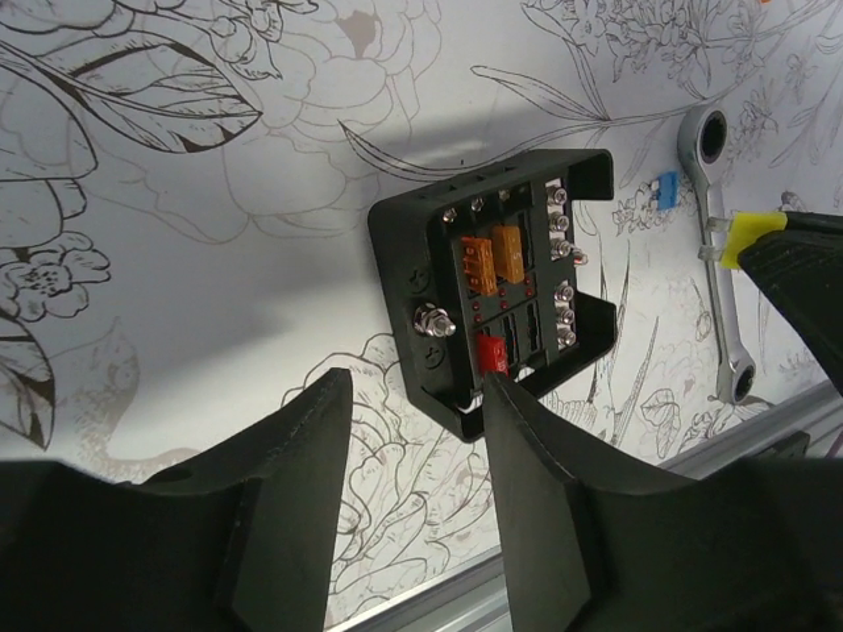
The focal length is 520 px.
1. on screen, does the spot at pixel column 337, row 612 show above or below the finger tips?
below
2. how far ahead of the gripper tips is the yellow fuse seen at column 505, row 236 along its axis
46 mm
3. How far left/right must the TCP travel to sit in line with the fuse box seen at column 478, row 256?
right by 24 mm
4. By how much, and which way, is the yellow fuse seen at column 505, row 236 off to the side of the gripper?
right by 33 mm
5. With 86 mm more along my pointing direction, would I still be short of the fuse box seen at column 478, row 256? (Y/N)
N
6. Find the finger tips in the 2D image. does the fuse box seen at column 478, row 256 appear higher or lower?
higher
